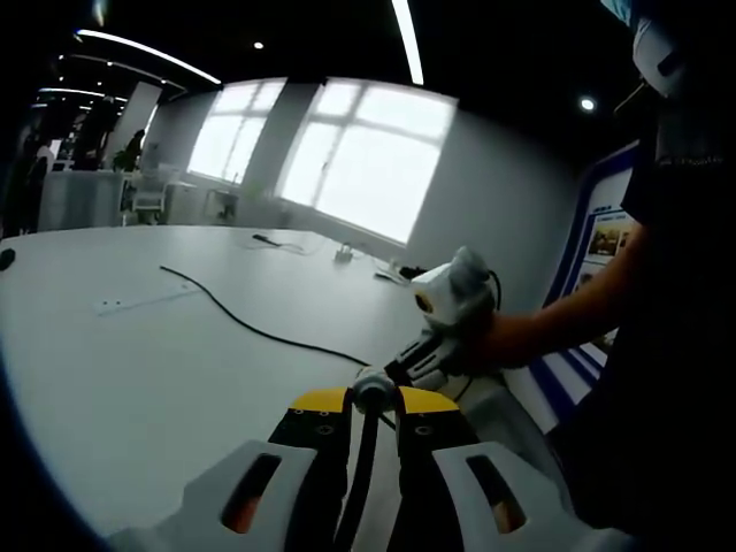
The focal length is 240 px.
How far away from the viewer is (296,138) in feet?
8.629

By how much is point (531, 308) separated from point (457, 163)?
65.04 inches

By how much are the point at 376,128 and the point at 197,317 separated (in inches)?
105.92

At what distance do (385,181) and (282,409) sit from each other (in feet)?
8.129

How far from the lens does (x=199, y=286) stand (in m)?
0.521

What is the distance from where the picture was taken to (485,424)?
10.79 inches

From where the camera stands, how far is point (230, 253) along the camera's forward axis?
0.839 metres

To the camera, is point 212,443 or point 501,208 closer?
point 212,443

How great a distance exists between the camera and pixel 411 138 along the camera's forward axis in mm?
2298

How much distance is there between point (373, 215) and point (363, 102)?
1.451m

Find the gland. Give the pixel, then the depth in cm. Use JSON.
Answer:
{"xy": [370, 389], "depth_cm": 10.7}

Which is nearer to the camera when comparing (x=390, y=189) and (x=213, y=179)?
(x=390, y=189)

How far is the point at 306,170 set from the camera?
106.26 inches

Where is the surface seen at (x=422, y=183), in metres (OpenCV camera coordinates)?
(0.514, -0.969, 2.335)

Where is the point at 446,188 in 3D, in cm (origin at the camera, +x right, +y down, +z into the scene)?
(73.8, -89.2, 222.9)

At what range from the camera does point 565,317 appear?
21.3 cm

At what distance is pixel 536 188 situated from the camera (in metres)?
1.929

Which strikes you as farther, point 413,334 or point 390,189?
point 390,189
